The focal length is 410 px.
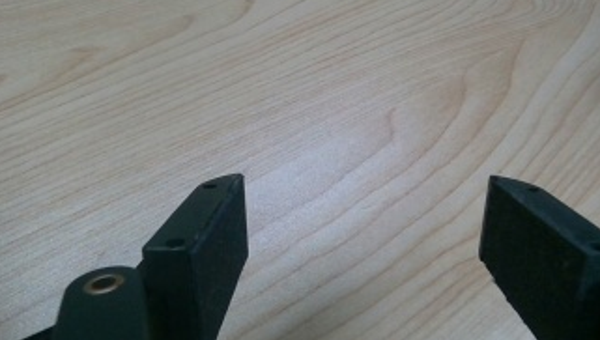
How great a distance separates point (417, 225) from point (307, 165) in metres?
0.050

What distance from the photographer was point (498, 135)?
0.616 ft

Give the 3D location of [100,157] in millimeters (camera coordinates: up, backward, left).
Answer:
(4, -157, 75)

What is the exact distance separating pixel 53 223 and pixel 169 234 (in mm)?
91

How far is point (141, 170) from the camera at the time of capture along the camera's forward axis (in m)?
0.156

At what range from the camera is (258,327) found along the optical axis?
0.131 m

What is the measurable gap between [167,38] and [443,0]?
159mm

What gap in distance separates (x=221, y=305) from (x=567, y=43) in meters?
0.253

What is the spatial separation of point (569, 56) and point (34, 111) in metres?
0.271

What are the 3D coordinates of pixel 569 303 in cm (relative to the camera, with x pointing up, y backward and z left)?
(-2.4, -6.7, -4.7)

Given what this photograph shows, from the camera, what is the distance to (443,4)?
0.777 ft

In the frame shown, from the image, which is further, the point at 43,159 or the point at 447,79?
the point at 447,79

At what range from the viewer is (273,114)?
17.8 cm

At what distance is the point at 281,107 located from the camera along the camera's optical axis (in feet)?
0.593

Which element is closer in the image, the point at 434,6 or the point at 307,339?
the point at 307,339

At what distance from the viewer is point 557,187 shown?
17.6 centimetres

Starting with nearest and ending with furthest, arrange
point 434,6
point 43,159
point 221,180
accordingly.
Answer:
point 221,180, point 43,159, point 434,6

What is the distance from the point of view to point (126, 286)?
0.219ft

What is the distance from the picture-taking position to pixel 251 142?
169 millimetres

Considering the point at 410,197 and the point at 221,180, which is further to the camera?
the point at 410,197

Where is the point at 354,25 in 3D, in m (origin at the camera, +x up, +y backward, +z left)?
(0.077, -0.216, -0.029)

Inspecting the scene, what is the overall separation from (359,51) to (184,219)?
153 mm

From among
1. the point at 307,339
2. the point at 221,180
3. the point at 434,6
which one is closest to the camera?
the point at 221,180
